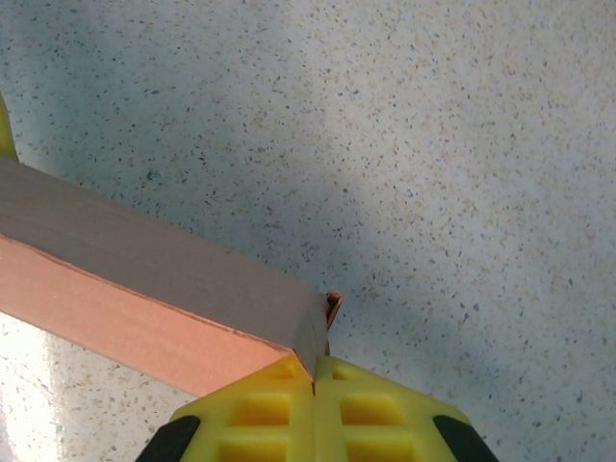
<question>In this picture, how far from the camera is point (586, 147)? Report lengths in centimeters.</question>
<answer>28.0 cm</answer>
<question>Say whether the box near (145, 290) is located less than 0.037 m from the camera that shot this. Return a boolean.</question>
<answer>false</answer>
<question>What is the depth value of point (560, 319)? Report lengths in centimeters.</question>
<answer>23.6 cm</answer>
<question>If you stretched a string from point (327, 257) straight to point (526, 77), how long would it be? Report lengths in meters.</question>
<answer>0.221 m</answer>
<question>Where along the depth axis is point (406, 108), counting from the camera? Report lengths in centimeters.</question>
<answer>27.5 cm</answer>
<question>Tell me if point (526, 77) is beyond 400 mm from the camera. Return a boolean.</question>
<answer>false</answer>
